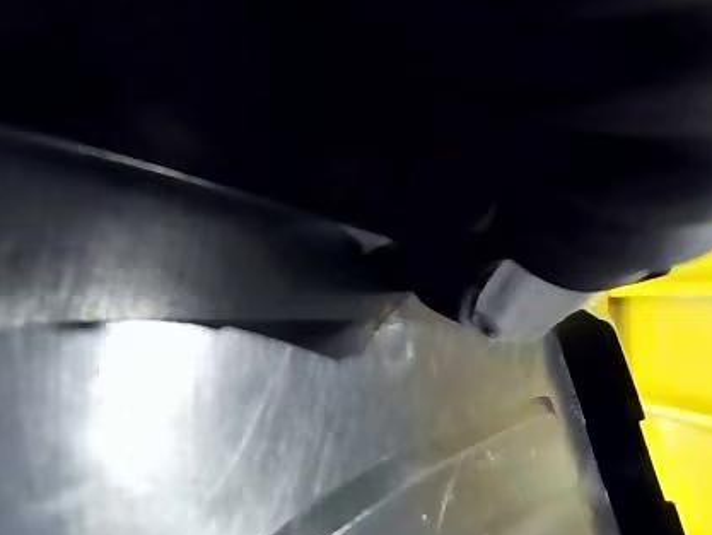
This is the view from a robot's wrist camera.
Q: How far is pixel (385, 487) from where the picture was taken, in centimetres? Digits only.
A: 11.1
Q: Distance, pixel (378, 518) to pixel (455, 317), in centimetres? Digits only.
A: 4.6
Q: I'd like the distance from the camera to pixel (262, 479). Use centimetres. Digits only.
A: 9.5
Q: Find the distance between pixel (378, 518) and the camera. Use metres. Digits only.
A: 0.107
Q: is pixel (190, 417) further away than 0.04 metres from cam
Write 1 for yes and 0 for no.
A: 1
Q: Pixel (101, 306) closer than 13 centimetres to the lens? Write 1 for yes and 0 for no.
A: 1
